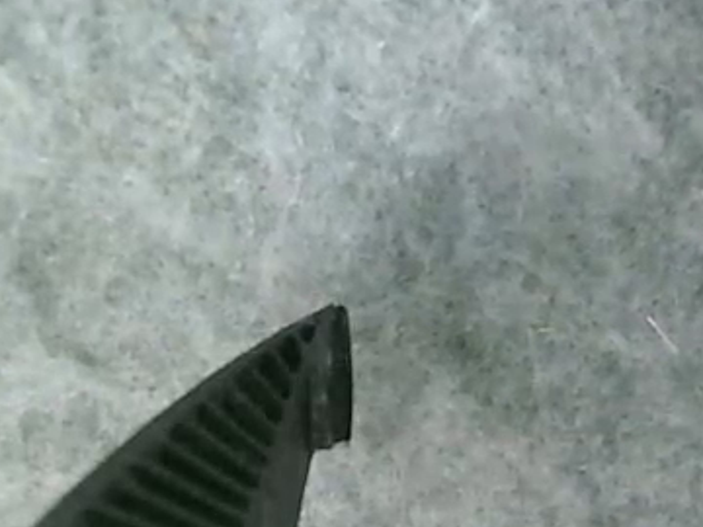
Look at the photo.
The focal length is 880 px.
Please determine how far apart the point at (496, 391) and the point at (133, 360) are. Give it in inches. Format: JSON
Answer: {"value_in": 2.2}
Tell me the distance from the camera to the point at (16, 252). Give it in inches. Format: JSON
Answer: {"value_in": 5.3}
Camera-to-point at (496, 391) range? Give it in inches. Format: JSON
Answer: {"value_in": 5.5}
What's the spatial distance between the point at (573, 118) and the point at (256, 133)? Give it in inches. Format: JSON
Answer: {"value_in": 1.9}
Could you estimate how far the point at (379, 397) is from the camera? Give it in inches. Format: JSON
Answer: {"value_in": 5.5}
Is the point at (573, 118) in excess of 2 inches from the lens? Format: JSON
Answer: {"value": true}
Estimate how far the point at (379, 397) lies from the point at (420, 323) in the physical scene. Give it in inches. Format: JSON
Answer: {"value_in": 0.5}
